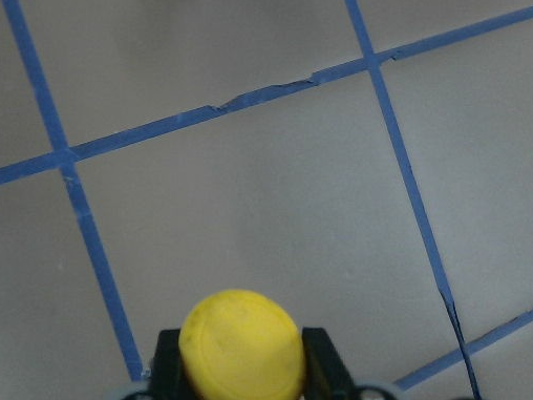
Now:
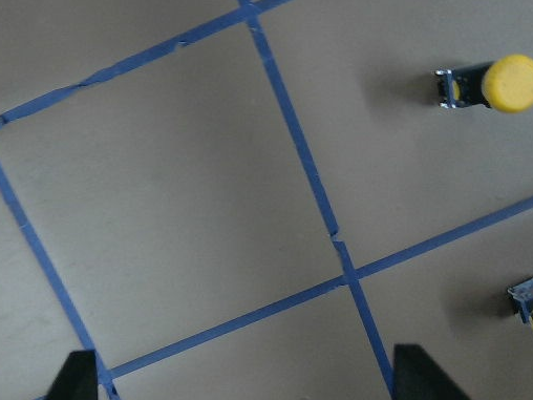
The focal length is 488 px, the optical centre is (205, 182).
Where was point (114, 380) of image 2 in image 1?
out of view
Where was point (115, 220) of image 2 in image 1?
out of view
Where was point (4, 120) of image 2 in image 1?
out of view
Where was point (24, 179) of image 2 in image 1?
out of view
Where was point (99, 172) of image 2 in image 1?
out of view
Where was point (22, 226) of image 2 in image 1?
out of view
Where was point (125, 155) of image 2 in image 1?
out of view
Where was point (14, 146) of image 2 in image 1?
out of view
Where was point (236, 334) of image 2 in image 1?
out of view
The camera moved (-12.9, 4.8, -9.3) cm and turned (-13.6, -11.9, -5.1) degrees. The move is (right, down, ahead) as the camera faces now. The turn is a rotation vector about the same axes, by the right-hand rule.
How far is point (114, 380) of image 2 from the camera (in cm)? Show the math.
Match in image 1: out of view, so can't triangulate
Depth: about 46.4 cm
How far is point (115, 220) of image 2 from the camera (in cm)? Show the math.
Match in image 1: out of view, so can't triangulate
Depth: about 43.2 cm
